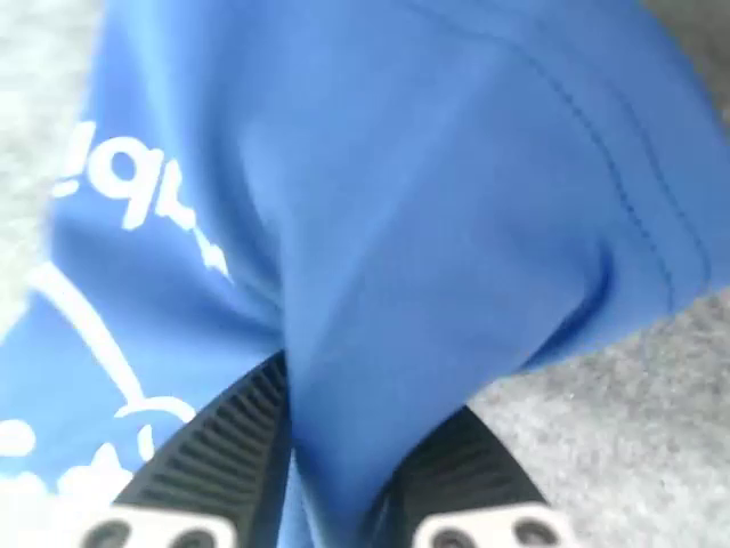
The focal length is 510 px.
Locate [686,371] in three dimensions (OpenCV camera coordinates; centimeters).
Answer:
(7.6, 2.4, 12.7)

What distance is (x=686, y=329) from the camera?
124 millimetres

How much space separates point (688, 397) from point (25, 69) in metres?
0.20

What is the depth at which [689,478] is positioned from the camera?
0.441 ft

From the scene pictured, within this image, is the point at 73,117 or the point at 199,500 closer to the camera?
the point at 199,500

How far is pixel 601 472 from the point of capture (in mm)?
141

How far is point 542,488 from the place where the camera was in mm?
147

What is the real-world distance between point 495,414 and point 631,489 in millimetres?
40

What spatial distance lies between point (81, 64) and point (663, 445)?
18.9 centimetres

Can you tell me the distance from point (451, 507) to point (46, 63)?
161 mm

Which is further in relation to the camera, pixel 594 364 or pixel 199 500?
pixel 594 364

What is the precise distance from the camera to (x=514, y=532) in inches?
2.96

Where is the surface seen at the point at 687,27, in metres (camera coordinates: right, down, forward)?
(0.064, -0.051, 0.105)

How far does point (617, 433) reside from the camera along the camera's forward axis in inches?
5.37

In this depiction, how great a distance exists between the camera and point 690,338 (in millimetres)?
125

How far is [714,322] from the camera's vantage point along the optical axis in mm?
122

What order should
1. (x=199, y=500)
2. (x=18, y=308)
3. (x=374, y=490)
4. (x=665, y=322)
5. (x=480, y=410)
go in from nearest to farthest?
(x=199, y=500) → (x=374, y=490) → (x=665, y=322) → (x=480, y=410) → (x=18, y=308)

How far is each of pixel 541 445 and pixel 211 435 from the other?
0.302 feet

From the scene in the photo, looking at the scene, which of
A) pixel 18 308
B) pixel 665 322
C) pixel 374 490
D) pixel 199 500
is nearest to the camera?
pixel 199 500

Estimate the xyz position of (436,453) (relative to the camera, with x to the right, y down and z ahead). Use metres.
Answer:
(0.011, 0.032, 0.093)

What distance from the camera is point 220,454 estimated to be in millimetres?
91

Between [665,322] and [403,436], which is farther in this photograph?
[665,322]
